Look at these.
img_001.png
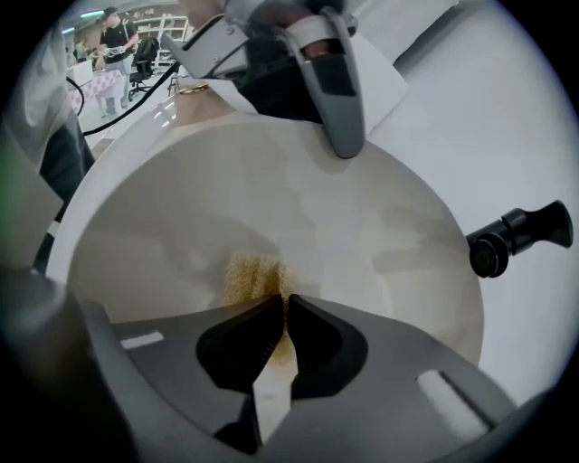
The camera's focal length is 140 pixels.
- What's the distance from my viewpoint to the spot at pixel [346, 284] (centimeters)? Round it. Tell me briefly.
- Close to 14 cm.
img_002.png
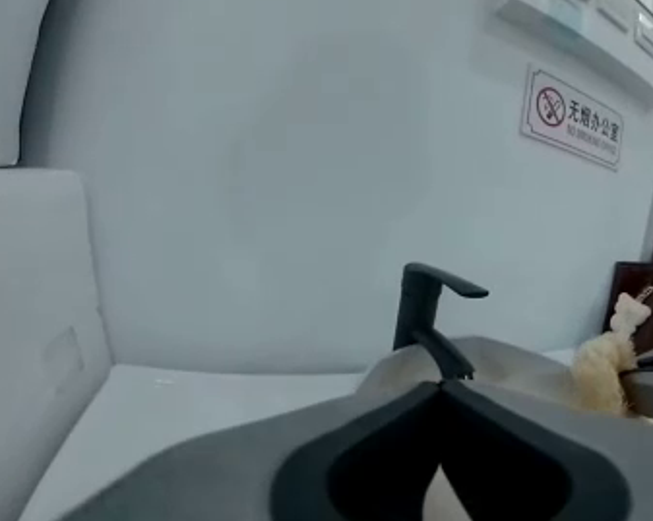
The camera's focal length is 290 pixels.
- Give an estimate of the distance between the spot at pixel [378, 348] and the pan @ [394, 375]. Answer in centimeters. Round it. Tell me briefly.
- About 13 cm apart.
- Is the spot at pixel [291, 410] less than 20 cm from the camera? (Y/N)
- N
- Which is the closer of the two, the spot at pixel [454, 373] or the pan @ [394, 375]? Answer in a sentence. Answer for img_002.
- The spot at pixel [454, 373] is nearer the lens.
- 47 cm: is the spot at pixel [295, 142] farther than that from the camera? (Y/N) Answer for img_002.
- N
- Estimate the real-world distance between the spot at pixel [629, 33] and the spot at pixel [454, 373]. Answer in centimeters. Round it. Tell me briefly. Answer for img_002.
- roughly 64 cm
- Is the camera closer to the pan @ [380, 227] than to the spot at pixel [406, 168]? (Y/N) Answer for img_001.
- N
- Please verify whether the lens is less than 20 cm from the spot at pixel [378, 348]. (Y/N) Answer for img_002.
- N
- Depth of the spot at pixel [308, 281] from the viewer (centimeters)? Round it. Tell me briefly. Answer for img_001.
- 13 cm, roughly.
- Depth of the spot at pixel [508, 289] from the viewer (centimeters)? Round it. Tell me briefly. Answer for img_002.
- Looks like 39 cm.
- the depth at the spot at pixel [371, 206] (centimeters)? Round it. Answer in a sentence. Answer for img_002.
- I'd estimate 36 cm.
